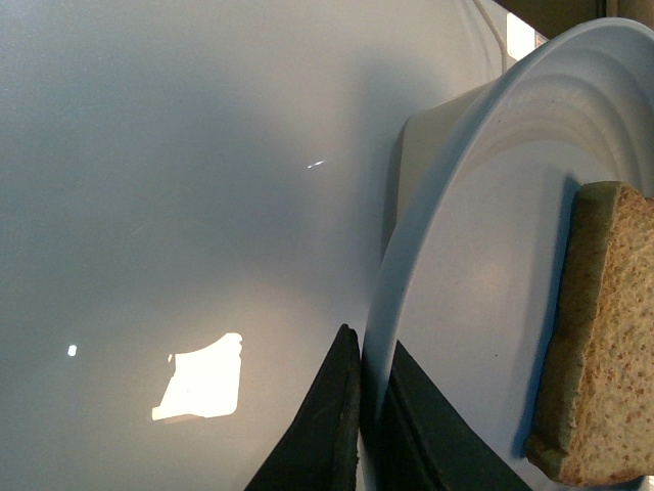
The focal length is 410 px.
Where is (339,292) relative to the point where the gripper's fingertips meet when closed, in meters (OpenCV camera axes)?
(0.004, 0.019, 0.308)

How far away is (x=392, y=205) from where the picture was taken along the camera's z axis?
45.1 cm

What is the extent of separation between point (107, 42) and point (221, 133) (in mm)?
103

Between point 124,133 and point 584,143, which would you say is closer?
point 584,143

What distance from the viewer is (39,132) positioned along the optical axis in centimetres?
27.6

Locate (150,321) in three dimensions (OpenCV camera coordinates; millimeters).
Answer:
(-134, 54, 311)

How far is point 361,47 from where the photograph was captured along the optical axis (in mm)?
434

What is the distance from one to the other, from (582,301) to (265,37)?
350 mm

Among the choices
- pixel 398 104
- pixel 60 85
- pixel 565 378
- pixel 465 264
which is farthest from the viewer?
pixel 398 104

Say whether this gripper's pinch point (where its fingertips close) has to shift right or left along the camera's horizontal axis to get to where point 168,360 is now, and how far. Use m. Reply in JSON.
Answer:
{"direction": "left", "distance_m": 0.132}

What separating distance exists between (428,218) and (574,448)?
0.387 ft

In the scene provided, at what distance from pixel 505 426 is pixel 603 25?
0.133 meters

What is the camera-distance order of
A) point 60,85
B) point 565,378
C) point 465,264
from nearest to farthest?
point 465,264 → point 565,378 → point 60,85

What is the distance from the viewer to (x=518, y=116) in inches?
5.14

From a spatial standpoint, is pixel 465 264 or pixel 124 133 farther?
pixel 124 133

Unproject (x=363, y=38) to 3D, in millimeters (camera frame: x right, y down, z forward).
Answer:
(39, -229, 436)

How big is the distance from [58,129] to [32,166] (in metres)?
0.032

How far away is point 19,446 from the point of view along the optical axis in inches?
10.28

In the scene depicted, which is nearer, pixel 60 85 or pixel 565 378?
pixel 565 378

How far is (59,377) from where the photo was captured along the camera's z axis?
0.275 m

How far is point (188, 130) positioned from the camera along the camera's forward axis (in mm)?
335

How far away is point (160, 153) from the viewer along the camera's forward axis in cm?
32.1

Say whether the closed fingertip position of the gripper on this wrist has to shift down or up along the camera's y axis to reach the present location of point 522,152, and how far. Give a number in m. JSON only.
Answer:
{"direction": "up", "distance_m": 0.055}

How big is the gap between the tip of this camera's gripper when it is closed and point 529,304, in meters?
0.082

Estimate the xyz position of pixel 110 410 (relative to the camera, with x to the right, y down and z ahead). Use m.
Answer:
(-0.155, 0.115, 0.291)

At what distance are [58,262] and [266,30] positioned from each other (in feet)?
0.882

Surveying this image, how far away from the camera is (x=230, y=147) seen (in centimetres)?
35.4
